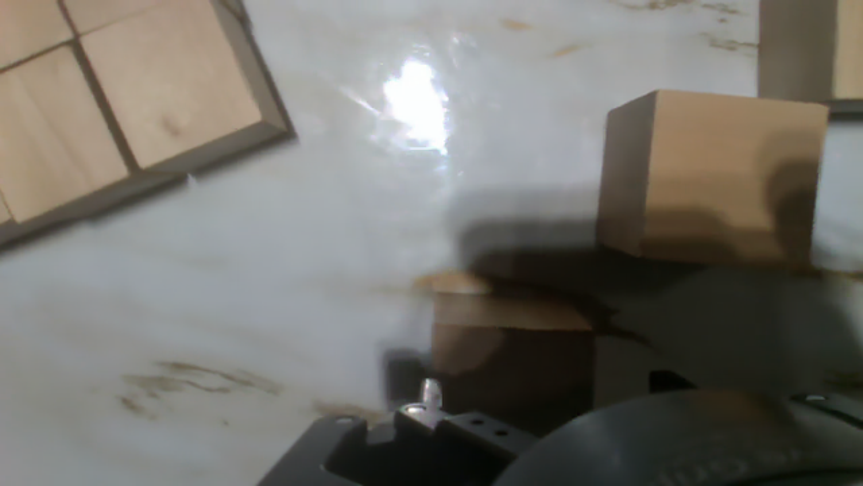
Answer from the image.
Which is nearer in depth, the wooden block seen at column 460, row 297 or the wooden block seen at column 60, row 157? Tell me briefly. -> Going with the wooden block seen at column 60, row 157.
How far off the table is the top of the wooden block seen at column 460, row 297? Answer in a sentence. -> Its top is 4.8 cm up.
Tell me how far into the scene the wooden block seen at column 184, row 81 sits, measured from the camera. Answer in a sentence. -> It's roughly 21.7 cm from the lens.
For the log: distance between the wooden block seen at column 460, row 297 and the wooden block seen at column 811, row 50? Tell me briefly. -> About 16.3 cm apart.
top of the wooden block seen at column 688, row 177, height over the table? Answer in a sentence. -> Its top is 5.8 cm up.
